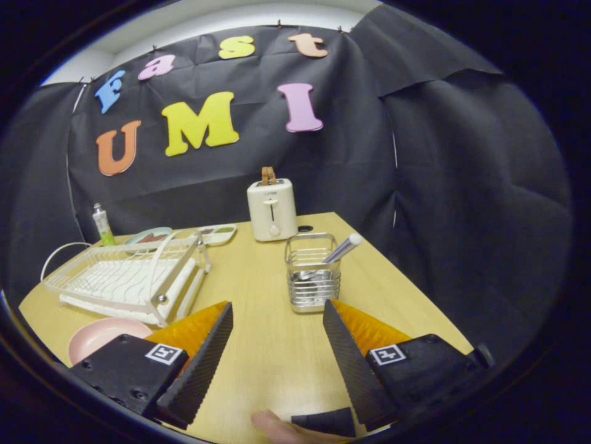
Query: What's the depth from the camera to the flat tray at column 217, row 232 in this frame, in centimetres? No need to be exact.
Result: about 62 cm
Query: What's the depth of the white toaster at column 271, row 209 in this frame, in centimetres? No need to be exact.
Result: about 50 cm
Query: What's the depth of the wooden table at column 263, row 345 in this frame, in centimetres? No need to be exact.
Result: about 20 cm
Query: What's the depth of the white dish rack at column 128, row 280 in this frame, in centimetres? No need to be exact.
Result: about 32 cm
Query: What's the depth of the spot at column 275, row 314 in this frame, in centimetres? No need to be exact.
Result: about 26 cm
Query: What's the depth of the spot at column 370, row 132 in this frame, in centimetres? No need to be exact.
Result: about 79 cm
